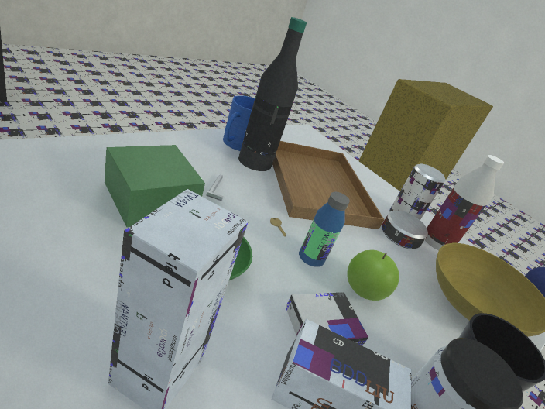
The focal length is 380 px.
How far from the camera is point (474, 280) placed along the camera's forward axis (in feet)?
2.301

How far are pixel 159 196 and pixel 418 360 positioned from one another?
432 millimetres

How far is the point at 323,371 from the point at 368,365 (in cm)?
5.5

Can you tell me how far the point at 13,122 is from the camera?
2.175m

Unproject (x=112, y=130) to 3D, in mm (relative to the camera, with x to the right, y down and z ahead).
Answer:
(-1027, -476, 2428)

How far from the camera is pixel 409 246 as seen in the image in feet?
2.407

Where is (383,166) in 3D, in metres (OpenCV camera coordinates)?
(0.508, -0.173, 1.737)

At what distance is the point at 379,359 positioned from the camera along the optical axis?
41.3cm

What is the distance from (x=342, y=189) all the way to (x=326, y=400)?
1.746 ft

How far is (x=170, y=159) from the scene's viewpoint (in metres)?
0.618

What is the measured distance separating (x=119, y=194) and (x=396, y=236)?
502 millimetres

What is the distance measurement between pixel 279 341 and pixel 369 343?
13.3 cm

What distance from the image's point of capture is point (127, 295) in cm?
30.1

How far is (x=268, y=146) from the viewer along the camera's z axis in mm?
783

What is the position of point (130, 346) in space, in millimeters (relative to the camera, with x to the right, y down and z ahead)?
(-124, 124, 331)

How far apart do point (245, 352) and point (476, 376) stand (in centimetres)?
24.4

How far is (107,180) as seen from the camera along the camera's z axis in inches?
24.19

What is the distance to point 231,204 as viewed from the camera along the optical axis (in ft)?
2.260
